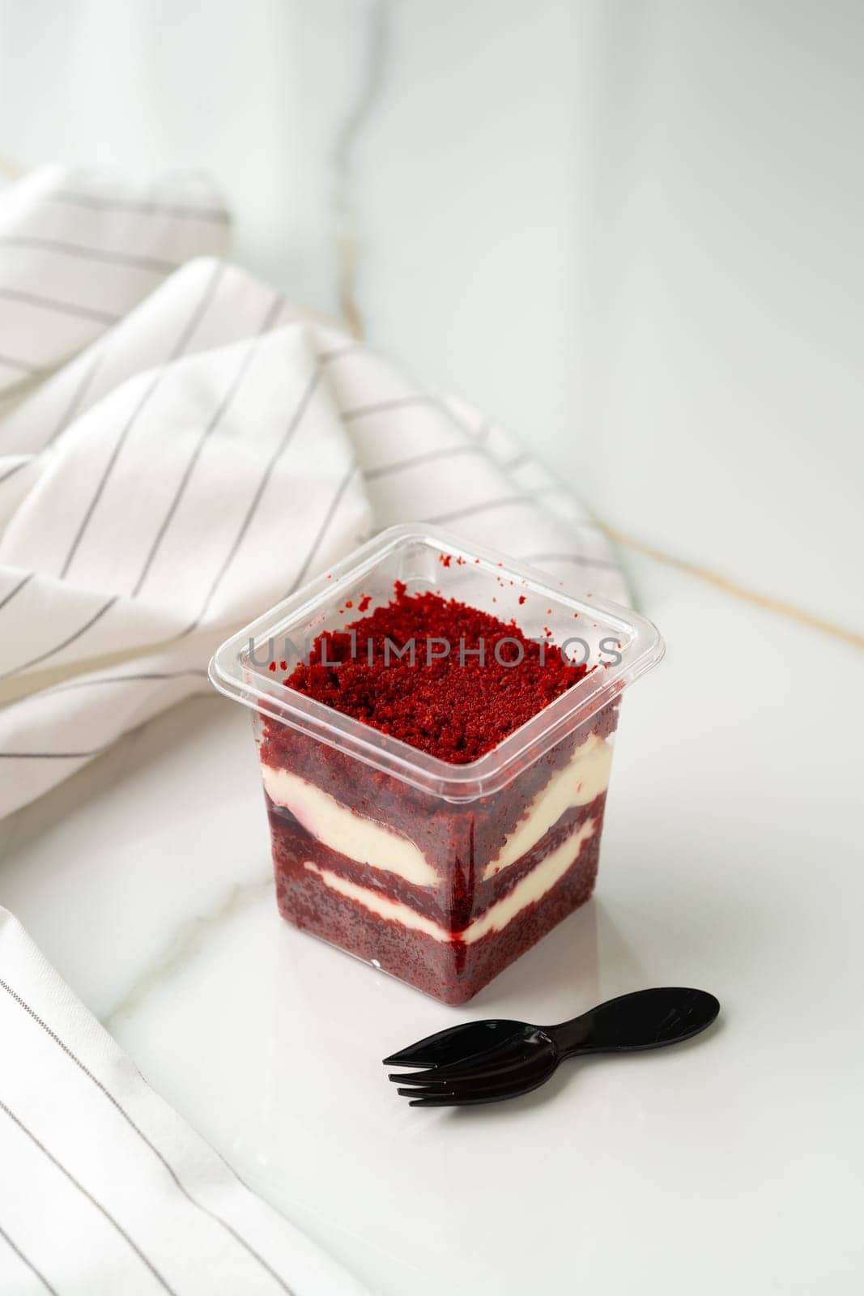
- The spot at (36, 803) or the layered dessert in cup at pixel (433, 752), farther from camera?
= spot at (36, 803)
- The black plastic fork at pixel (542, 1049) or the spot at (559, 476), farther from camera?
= spot at (559, 476)
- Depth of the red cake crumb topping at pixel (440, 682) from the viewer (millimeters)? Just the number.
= 502
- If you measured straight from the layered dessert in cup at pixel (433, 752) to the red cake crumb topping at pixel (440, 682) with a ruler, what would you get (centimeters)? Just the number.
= 2.9
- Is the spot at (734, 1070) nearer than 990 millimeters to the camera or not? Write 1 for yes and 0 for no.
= 1
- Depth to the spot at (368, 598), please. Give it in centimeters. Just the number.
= 53.8
